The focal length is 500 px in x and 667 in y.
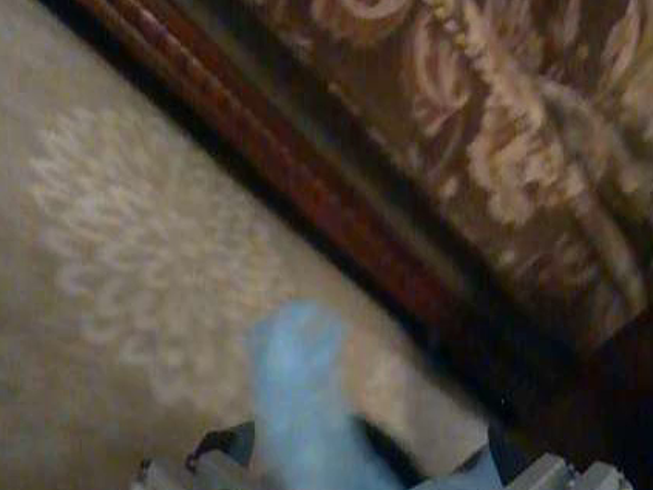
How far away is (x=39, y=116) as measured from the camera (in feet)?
2.283

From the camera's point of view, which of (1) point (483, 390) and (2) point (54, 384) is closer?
(2) point (54, 384)

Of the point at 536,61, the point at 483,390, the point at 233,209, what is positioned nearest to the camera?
the point at 233,209

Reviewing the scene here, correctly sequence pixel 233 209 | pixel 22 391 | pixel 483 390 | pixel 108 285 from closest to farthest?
pixel 22 391 → pixel 108 285 → pixel 233 209 → pixel 483 390

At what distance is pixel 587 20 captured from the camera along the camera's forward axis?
1.484m

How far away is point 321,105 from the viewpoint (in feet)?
2.838

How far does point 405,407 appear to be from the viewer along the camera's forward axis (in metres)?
1.007

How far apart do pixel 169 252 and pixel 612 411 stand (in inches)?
25.63

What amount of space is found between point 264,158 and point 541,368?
0.761m

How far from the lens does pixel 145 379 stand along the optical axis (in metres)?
0.607

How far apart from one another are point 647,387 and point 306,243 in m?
0.626

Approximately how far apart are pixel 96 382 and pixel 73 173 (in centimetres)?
24.0

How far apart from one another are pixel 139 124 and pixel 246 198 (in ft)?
0.688

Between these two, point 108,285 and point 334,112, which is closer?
point 108,285

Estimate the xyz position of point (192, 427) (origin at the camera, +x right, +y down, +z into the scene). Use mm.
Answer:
(-164, 168, 617)

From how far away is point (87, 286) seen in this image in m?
0.615

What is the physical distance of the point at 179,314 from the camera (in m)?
0.700

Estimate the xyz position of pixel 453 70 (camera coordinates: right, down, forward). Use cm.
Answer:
(19.8, -20.4, 78.5)

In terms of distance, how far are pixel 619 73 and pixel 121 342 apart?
1.615m

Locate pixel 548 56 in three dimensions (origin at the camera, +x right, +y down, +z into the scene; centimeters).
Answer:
(65.9, -41.8, 147.6)

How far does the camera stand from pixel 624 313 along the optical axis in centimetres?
107.6

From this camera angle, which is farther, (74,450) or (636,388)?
(636,388)

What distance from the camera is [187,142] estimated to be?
3.003 ft
